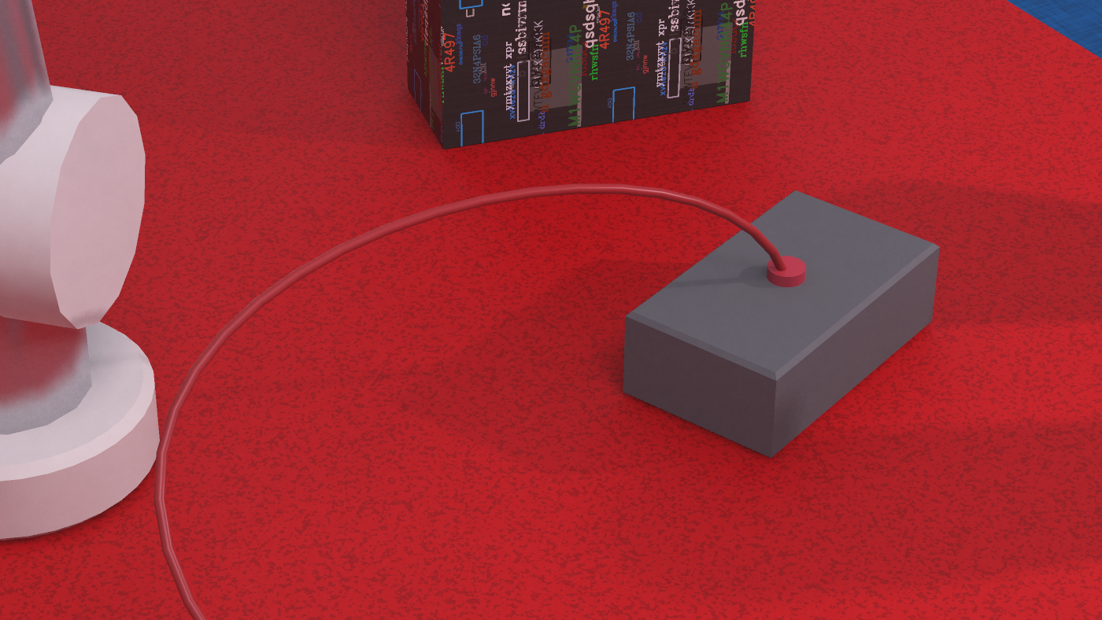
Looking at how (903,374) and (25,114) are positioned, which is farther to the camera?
(903,374)

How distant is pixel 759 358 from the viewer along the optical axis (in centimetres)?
104.7

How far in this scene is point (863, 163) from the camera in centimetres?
125.2

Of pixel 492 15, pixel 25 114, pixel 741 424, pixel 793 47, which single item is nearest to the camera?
pixel 25 114

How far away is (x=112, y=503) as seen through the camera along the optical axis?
102.6cm

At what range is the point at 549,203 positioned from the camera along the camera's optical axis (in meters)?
1.220

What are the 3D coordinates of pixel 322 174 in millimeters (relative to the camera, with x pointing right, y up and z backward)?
(-106, 63, -1240)

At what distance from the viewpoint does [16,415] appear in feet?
3.310

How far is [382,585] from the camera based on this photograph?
0.994 metres

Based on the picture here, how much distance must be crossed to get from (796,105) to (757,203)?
0.310 feet

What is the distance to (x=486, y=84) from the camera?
4.090ft

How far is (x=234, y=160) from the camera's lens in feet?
4.099

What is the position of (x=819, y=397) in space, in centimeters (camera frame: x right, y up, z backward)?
(10.8, -3.5, -107.5)

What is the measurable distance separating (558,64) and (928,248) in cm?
22.5

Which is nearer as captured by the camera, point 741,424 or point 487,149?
point 741,424

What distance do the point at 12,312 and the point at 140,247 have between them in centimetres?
21.4

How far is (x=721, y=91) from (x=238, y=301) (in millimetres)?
277

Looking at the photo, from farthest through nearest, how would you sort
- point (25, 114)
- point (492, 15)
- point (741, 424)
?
point (492, 15)
point (741, 424)
point (25, 114)

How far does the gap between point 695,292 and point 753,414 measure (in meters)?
0.061

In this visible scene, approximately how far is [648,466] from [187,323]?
0.709ft

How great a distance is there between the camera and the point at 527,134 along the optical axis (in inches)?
49.95

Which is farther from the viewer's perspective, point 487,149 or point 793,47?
point 793,47

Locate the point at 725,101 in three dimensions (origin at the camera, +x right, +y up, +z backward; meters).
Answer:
(0.084, 0.101, -1.295)
